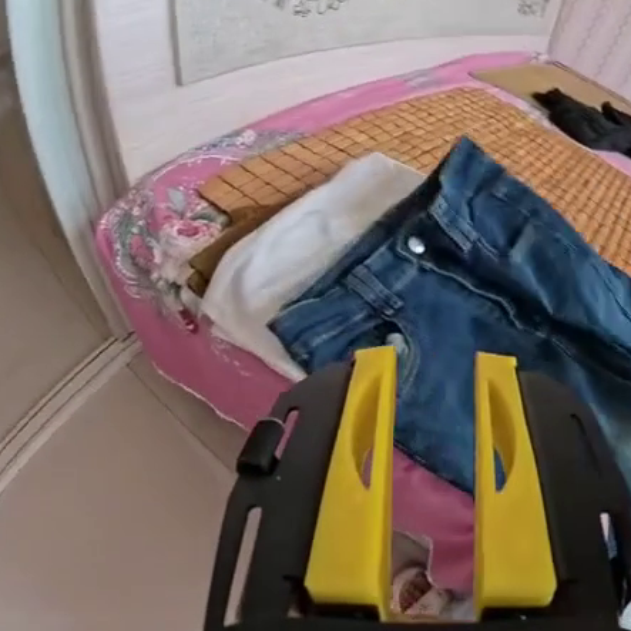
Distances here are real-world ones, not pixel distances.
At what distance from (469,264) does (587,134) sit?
78.3 cm

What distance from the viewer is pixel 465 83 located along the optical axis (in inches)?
37.80

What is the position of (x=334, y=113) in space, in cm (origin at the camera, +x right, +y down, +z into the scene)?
(1.6, -39.1, 74.7)

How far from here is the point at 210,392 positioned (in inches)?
25.60

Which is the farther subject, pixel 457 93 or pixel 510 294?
pixel 457 93

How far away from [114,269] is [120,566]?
1.839 feet

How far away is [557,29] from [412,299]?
6.318 ft

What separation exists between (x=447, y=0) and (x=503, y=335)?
94.6 centimetres

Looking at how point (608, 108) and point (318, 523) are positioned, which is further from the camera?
point (608, 108)

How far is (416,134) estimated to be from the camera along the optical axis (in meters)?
0.72

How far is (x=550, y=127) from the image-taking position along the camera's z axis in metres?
0.87

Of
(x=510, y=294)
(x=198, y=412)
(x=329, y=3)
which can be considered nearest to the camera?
(x=510, y=294)

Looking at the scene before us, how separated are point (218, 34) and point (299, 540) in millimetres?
676

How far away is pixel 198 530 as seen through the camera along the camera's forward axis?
0.74 meters

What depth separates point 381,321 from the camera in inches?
15.39

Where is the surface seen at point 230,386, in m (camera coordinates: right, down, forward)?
(-0.120, 0.094, 0.558)

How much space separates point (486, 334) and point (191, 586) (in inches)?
27.87

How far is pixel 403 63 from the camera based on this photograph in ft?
2.92

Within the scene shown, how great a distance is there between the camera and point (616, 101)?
1.22 m

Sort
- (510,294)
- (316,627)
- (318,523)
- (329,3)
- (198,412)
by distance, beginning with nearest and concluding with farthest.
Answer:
(316,627)
(318,523)
(510,294)
(329,3)
(198,412)

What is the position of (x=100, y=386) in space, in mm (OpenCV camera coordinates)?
(-536, 157, 943)

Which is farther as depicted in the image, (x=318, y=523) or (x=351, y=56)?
(x=351, y=56)

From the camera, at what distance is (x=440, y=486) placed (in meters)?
0.35
